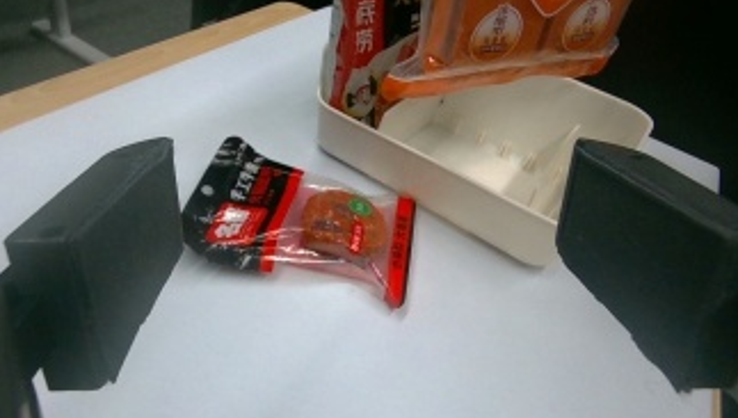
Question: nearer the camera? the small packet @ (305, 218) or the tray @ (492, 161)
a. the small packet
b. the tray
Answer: a

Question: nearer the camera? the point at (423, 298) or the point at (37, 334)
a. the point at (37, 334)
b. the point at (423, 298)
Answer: a

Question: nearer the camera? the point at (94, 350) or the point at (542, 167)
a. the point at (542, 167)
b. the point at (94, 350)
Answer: b

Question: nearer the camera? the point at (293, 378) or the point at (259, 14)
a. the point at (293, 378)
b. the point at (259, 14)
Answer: a

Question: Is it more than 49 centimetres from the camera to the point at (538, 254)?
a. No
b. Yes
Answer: a

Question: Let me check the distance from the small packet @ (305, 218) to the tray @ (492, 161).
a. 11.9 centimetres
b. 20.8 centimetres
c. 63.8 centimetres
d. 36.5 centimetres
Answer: b

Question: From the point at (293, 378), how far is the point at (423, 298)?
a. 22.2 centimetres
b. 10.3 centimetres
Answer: b

